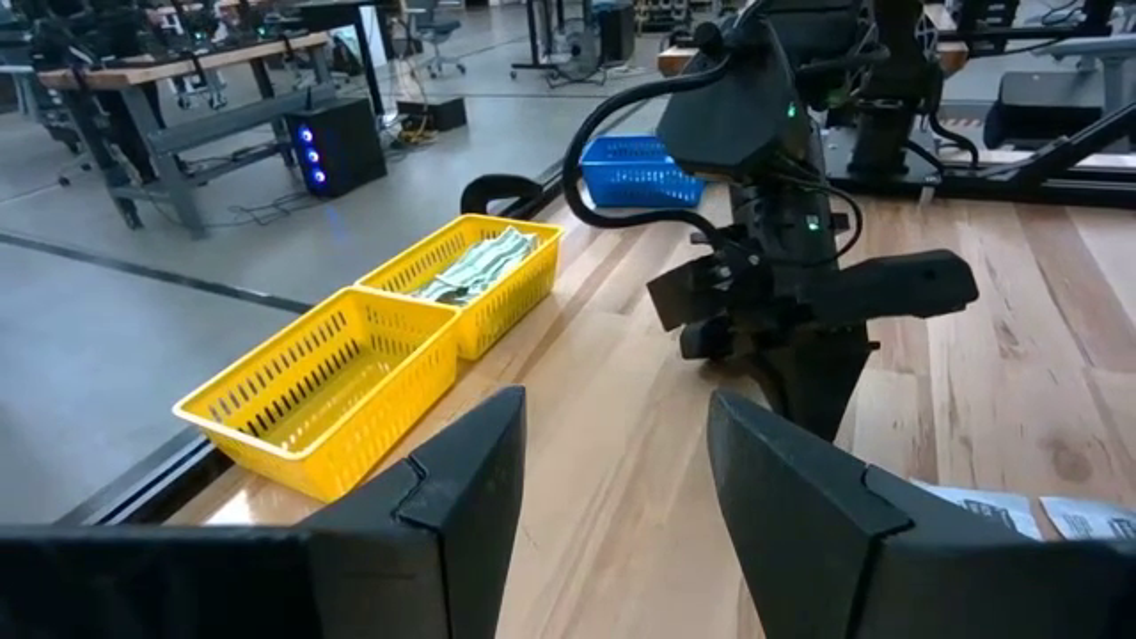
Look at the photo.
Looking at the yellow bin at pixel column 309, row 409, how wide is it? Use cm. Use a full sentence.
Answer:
To fit around the yellow bin at pixel column 309, row 409, the fingers should spread 16.3 cm.
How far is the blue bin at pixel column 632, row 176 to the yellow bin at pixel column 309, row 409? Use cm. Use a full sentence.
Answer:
Measured in 3D, the distance from the blue bin at pixel column 632, row 176 to the yellow bin at pixel column 309, row 409 is 43.1 cm.
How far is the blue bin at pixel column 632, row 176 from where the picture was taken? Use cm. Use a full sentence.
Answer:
Along the camera's viewing axis, the blue bin at pixel column 632, row 176 is 66.8 cm out.
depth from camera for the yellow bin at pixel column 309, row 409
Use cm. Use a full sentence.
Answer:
The camera is separated from the yellow bin at pixel column 309, row 409 by 41.4 cm.
